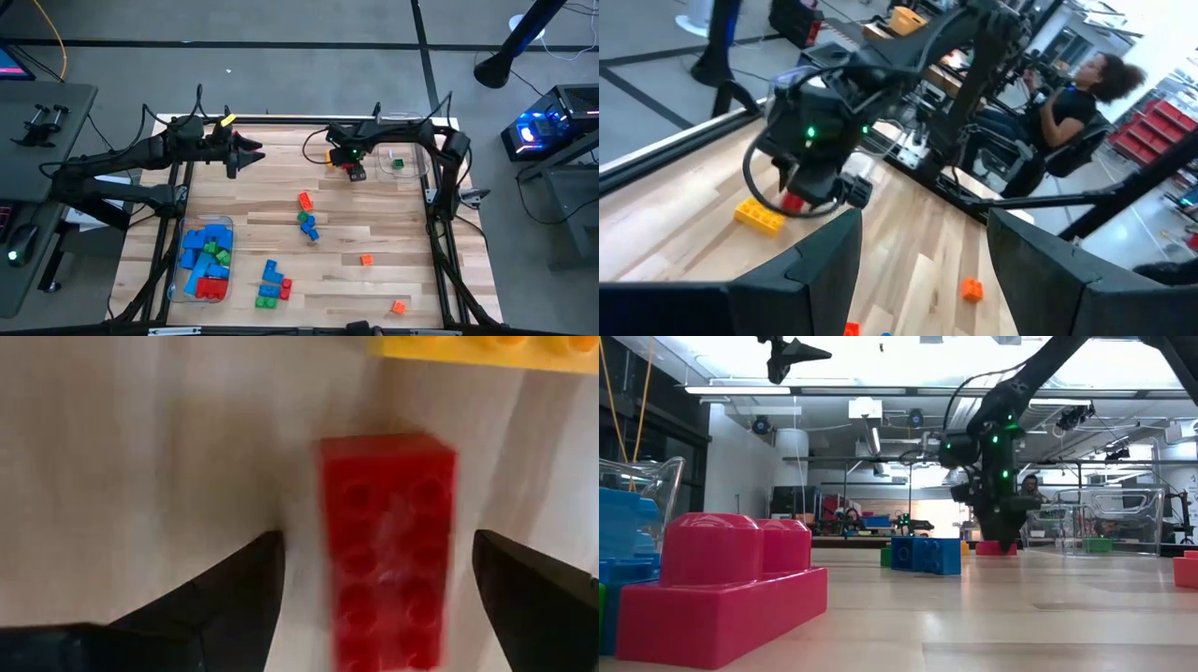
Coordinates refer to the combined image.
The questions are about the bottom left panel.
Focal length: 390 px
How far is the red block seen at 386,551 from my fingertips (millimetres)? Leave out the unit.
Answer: 15
